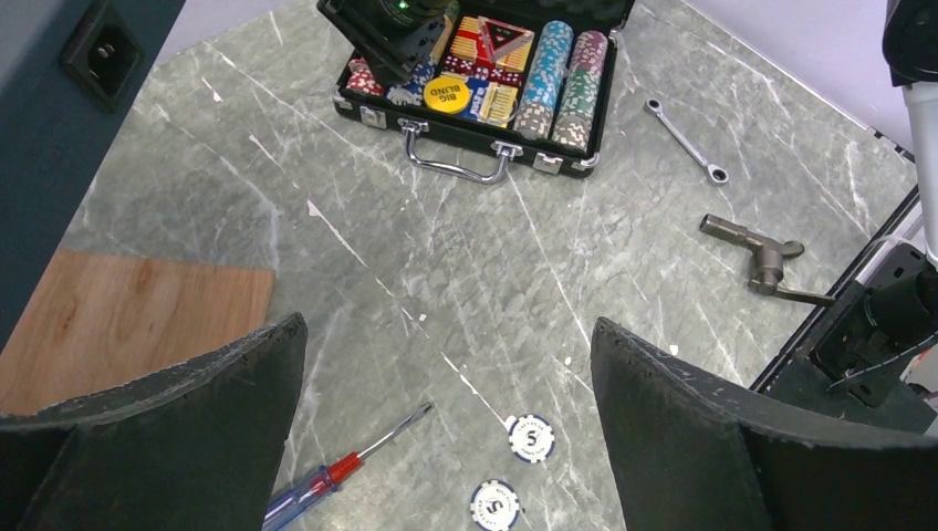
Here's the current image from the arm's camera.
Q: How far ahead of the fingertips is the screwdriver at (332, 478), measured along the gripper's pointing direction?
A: About 2.6 cm along the axis.
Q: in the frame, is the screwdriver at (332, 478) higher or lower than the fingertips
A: In the frame, the screwdriver at (332, 478) appears lower than the fingertips.
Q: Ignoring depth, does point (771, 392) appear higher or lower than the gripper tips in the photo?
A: In the photo, point (771, 392) appears lower than the gripper tips.
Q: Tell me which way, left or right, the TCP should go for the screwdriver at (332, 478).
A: Left!
